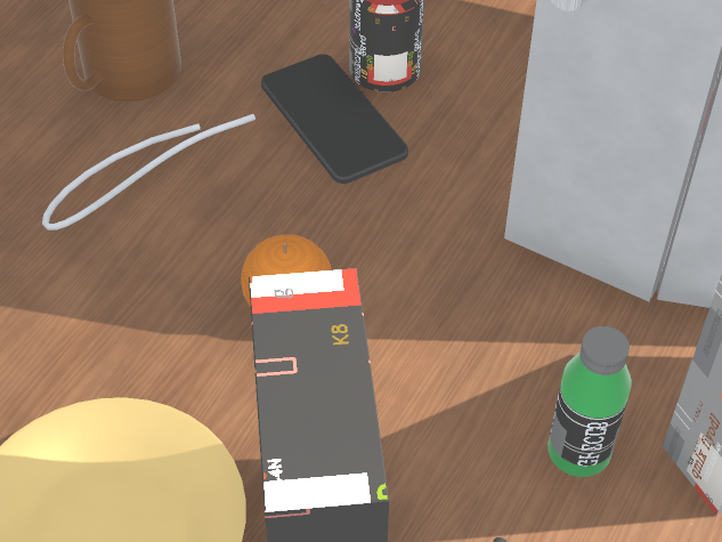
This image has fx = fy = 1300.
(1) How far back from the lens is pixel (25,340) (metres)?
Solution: About 0.997 meters
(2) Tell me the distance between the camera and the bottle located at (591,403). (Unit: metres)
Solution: About 0.855 meters
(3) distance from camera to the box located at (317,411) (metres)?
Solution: About 0.707 meters
